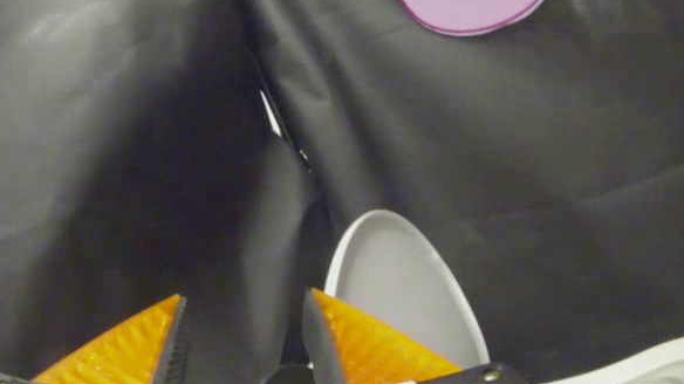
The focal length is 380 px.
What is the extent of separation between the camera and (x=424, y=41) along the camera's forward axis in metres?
0.575

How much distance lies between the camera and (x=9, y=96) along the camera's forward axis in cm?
24.8

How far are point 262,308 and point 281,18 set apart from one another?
55.0 centimetres

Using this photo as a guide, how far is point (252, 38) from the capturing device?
0.626 metres

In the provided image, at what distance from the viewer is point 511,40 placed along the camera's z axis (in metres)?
0.518

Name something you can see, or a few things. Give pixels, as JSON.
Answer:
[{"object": "raised white oval toilet lid", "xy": [404, 288]}]

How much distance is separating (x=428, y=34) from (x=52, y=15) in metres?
0.545

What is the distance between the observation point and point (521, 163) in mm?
568

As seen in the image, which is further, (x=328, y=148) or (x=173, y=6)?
(x=328, y=148)

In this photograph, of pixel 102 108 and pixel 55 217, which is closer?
pixel 55 217

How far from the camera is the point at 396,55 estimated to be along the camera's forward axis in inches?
23.58

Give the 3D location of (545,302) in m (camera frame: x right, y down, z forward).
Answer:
(0.378, 0.231, 0.595)

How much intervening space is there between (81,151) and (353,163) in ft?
1.404

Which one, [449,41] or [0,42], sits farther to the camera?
[449,41]

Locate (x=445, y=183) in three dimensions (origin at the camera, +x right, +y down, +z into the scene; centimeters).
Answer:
(17.5, -1.3, 62.8)

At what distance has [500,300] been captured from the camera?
0.631m

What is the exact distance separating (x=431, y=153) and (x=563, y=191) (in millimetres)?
241

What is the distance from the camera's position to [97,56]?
12.19 inches
